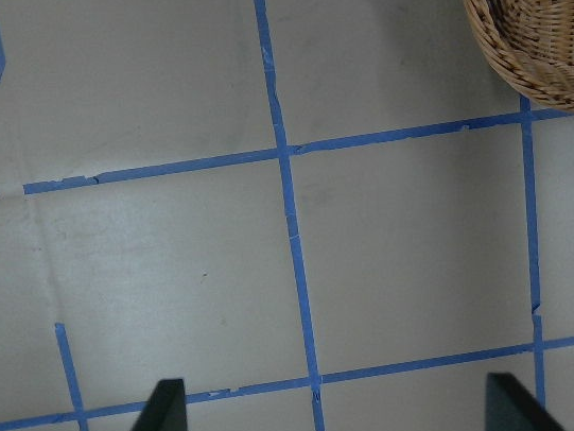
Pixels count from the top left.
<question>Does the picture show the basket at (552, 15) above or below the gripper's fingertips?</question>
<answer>above</answer>
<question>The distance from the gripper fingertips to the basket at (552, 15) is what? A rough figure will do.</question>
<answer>~43 cm</answer>
